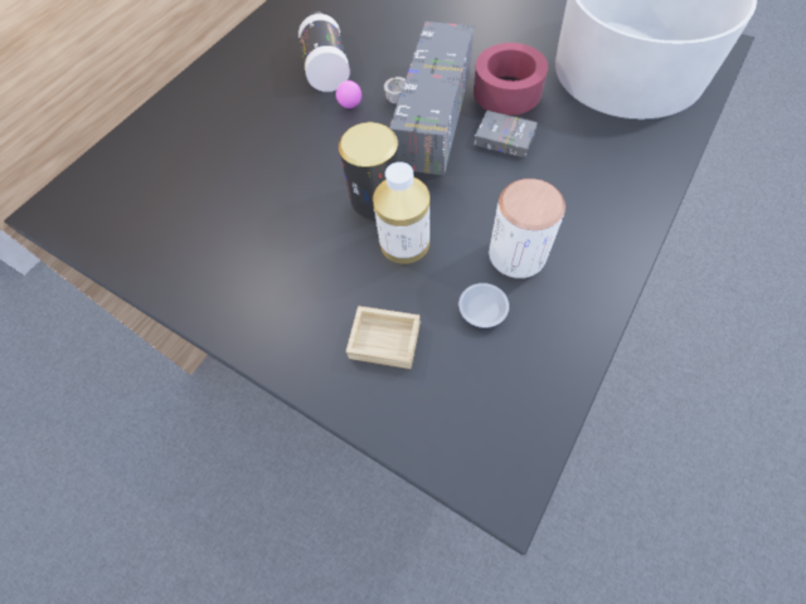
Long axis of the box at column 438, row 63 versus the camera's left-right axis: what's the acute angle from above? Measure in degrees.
77
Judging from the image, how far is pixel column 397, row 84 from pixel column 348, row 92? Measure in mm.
92
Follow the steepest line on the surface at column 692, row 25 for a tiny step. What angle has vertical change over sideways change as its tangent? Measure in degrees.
87
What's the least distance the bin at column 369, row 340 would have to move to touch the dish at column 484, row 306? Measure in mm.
51
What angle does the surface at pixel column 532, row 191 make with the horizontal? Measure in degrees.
0
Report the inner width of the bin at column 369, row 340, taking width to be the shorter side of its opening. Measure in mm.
51
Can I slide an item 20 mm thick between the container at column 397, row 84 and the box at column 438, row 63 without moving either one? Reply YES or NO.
NO.
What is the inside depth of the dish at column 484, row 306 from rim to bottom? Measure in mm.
10
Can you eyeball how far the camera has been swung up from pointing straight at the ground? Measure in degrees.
28
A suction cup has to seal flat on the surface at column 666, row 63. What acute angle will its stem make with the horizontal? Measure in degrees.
1
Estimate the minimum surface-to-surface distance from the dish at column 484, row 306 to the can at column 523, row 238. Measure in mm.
27
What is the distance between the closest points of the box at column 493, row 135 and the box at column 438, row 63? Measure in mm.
34
